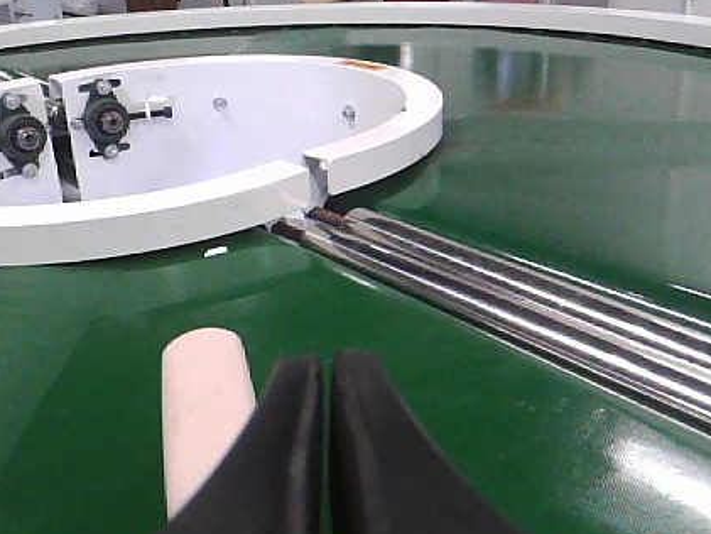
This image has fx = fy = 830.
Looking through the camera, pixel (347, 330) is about 0.514 m away.
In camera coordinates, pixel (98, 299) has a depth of 0.559 m.
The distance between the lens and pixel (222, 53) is 1.422 m.
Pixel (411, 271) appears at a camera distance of 0.587 m.
